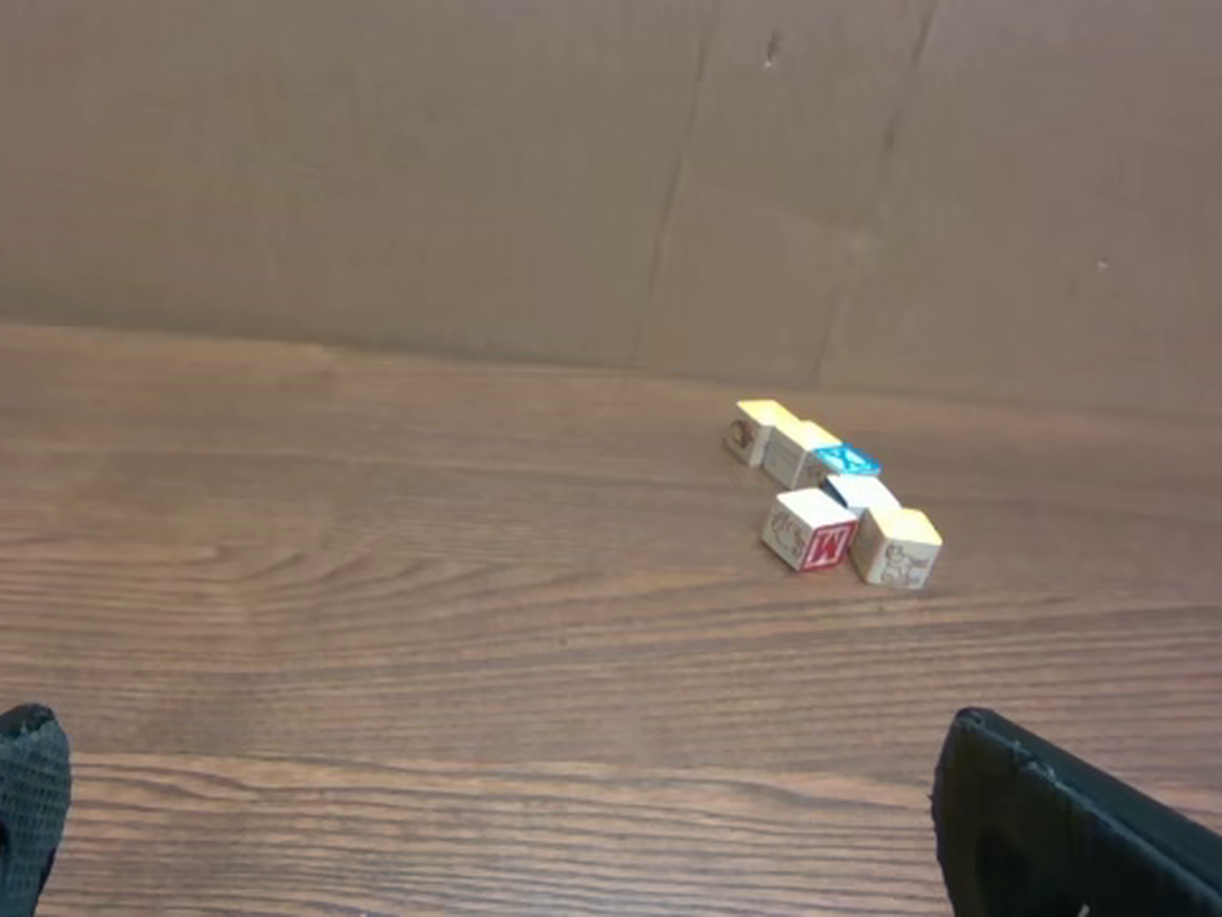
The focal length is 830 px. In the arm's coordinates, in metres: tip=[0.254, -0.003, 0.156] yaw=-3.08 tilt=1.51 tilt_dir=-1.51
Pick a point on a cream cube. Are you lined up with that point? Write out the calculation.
Cream cube: pixel (897, 546)
Where the gripper would land if lowered vertically: below the image
Error right in the image ≈ 0.223 m
Error up in the image ≈ 0.273 m
Image right, in the arm's axes = (cos(yaw), sin(yaw)) = (cos(-3.08), sin(-3.08)) = (-0.998, -0.062)
Image up, in the arm's axes = (-sin(yaw), cos(yaw)) = (0.062, -0.998)
Move = error right × image right + error up × image up = 0.223 × (-0.998, -0.062) + 0.273 × (0.062, -0.998) = (-0.206, -0.286) m
New position = tip + move = (0.254, -0.003) + (-0.206, -0.286) = (0.048, -0.289) m
Length of the move = √((-0.206)² + (-0.286)²) = 0.352 m
Lined up (within 0.02 m)? 0.352 ≥ 0.02, so no
